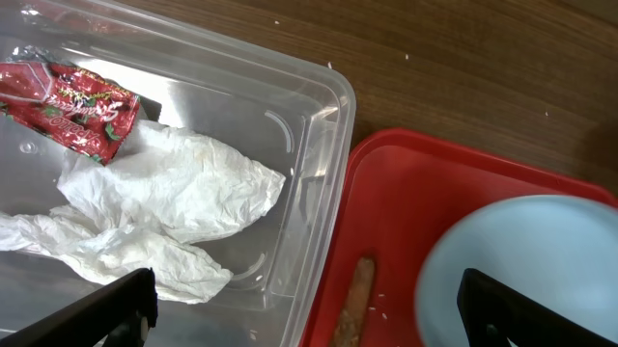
**Question:** Tell me which of the crumpled napkin seen at [165, 193] and the spot at [360, 311] sits nearer to the lens. Reply in plain English.
**Answer:** The crumpled napkin seen at [165, 193] is closer to the camera.

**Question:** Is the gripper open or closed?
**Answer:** It is open.

**Question:** the spot at [261, 112] or the spot at [159, 188] nearer to camera
Reply in plain English.
**Answer:** Should be the spot at [159, 188].

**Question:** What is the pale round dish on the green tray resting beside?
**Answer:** The tray is red, not green.

**Question:** Let me know the depth of the spot at [45, 18]. Answer in meters. Reply in plain English.
**Answer:** Around 0.235 m.

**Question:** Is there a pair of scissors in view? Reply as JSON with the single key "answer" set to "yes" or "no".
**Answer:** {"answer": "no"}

